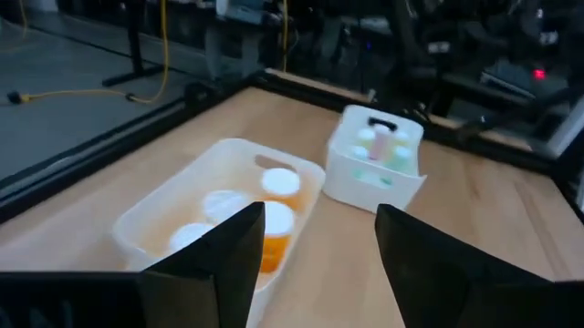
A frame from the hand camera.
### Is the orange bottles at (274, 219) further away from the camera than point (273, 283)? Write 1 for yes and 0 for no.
1

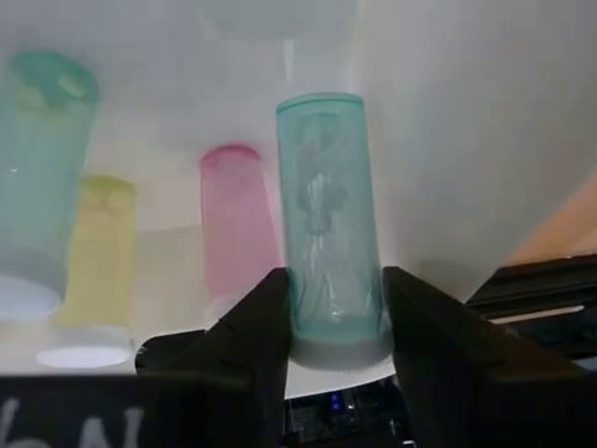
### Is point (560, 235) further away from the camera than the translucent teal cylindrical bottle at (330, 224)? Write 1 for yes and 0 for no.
1

